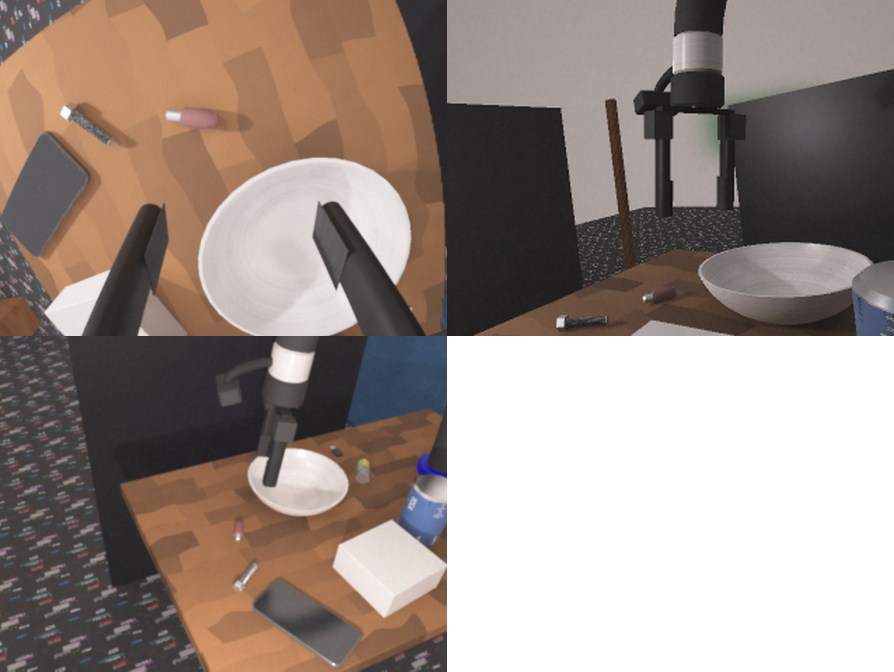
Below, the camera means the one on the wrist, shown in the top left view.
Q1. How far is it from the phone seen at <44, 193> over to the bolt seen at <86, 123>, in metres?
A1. 0.102

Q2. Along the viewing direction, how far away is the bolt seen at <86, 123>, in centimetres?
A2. 24.5

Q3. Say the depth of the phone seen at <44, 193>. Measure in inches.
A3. 10.8

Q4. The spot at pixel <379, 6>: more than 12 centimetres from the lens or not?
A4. yes

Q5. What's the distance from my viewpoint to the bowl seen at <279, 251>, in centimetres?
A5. 27.3

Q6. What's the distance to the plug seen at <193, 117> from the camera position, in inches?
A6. 9.1

